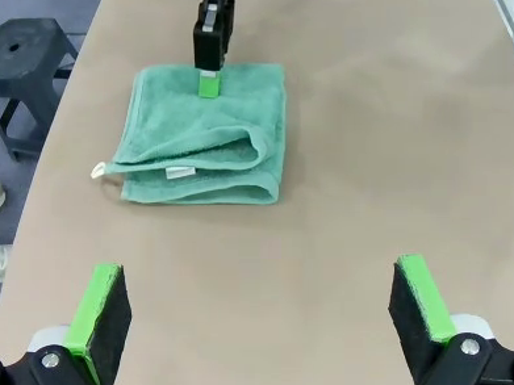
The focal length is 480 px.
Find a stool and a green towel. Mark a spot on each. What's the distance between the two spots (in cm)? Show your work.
Stool: at (16, 66), depth ≈ 129.9 cm
Green towel: at (224, 145), depth ≈ 49.9 cm
Offset in the image plane ≈ 72.8 cm
Depth offset = 129.9 - 49.9 = 80.0 cm
Straight-line distance = √(offset in the image plane² + depth offset²) = √(72.8² + 80.0²) = 108.2 cm
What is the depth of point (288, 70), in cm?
57.7
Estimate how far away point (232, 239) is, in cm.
45.2
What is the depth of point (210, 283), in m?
0.43
